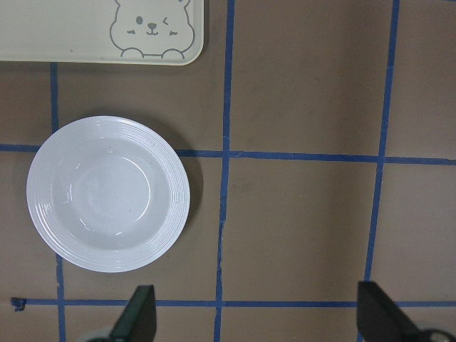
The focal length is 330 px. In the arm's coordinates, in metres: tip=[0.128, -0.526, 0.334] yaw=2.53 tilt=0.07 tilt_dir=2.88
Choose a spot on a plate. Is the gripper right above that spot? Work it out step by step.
Plate: pixel (108, 190)
Going straight down, the gripper lands at: (224, 189)
Offset right in the image ~ -0.169 m
Offset up in the image ~ 0.005 m
Image right, in the arm's axes = (cos(yaw), sin(yaw)) = (cos(2.53), sin(2.53)) = (-0.819, 0.574)
Image up, in the arm's axes = (-sin(yaw), cos(yaw)) = (-0.574, -0.819)
Move = offset right * image right + offset up * image up = -0.169 * (-0.819, 0.574) + 0.005 * (-0.574, -0.819) = (0.136, -0.101) m
New position = tip + move = (0.128, -0.526) + (0.136, -0.101) = (0.264, -0.627) m
Distance to move = sqrt(0.136**2 + (-0.101)**2) = 0.169 m
Lined up (within 0.02 m)? 0.169 >= 0.02, so no
